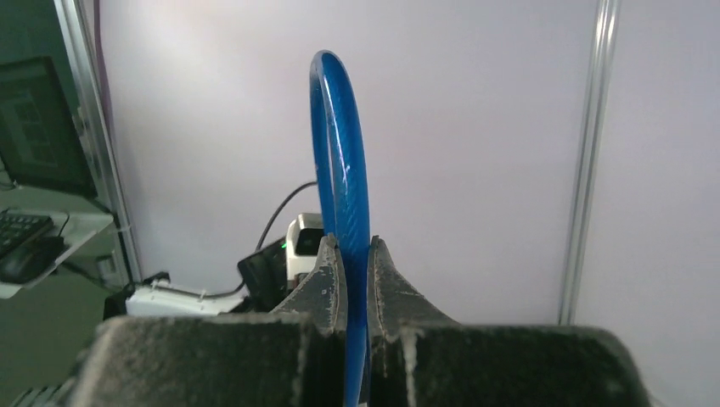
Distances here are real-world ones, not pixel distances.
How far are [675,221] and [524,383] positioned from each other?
862mm

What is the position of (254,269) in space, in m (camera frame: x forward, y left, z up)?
(0.407, 0.121, -0.073)

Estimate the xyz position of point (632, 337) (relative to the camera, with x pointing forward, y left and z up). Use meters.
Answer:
(0.791, -0.588, -0.292)

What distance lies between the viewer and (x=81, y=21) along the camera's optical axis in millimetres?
602

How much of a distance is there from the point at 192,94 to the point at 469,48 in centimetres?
55.5

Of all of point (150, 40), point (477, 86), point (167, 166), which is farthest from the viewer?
point (477, 86)

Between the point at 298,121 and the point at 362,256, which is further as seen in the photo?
the point at 298,121

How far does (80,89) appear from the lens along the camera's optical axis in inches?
24.62

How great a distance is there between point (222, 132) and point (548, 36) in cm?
70.3

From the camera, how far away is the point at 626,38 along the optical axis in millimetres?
744

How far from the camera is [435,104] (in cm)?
77.2

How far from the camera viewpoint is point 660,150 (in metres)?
0.693

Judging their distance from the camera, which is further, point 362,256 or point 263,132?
point 263,132

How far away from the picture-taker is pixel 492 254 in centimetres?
89.7

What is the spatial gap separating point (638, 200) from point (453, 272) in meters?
0.414

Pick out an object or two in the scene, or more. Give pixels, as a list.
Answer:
- cable [342, 170]

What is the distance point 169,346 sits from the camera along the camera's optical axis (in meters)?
0.032

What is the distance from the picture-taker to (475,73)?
0.765m
